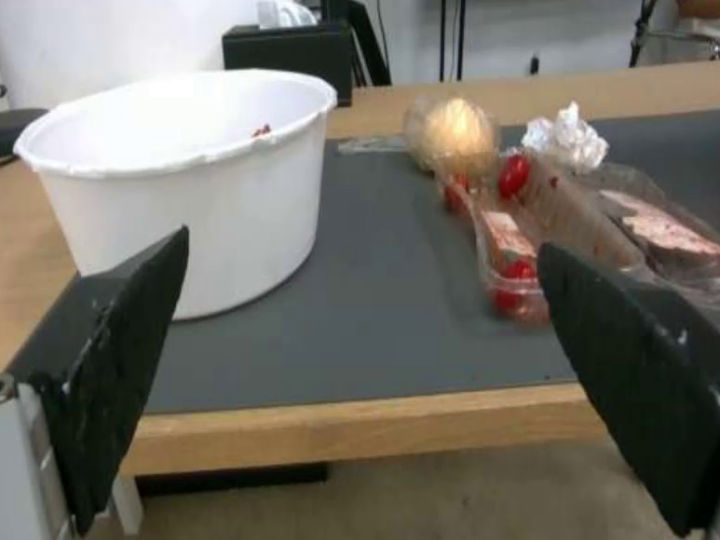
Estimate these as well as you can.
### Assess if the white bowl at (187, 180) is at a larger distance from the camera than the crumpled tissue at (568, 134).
No.

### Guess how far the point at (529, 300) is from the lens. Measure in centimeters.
About 29.9 centimeters.

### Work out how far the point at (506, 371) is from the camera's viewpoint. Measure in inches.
About 11.4 inches.

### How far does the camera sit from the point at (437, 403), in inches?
About 10.8 inches.

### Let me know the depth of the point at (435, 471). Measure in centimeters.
About 124.6 centimeters.

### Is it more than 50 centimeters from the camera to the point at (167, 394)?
No.

